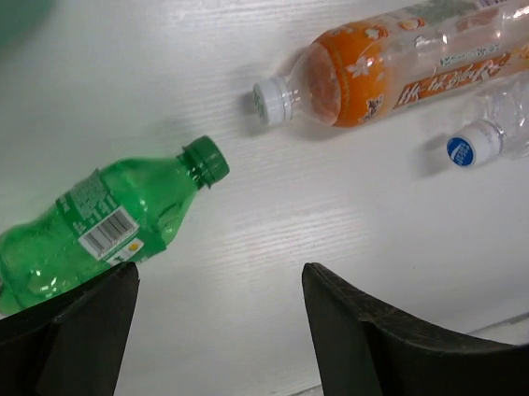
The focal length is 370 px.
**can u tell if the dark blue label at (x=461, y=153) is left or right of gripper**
right

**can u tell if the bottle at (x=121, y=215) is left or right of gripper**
left

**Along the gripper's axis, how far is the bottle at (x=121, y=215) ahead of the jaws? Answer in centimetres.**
5.2 centimetres

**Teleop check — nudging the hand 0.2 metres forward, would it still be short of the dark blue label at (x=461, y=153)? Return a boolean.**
false

